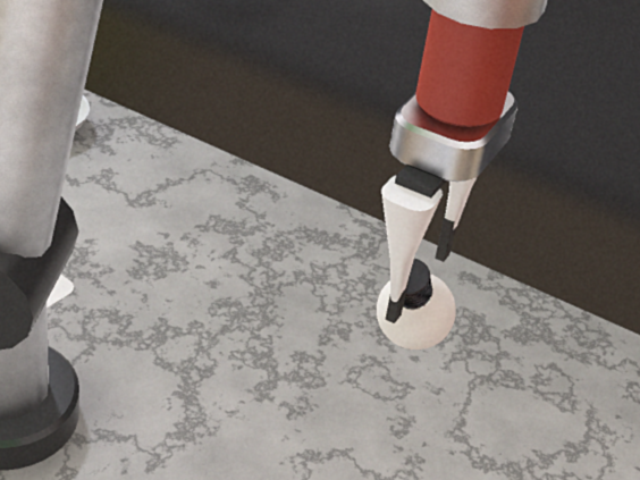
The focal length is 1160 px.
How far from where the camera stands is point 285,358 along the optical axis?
101.9 centimetres

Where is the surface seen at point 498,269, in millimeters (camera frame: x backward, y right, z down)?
(-1279, 196, 32)

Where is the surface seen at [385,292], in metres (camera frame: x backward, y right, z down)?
(-0.776, 0.043, 0.035)

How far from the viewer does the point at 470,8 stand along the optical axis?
60.7cm

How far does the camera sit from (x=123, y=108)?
1274mm

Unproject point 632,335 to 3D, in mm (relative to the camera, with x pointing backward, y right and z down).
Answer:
(-1105, 293, 90)

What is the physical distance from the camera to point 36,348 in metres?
0.85

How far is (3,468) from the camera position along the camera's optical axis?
0.88m

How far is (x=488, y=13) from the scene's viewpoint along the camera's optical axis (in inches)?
23.89

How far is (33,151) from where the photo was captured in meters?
0.71

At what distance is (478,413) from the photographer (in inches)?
39.42

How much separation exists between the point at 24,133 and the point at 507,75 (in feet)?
0.95

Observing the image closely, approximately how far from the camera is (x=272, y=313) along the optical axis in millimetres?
1059
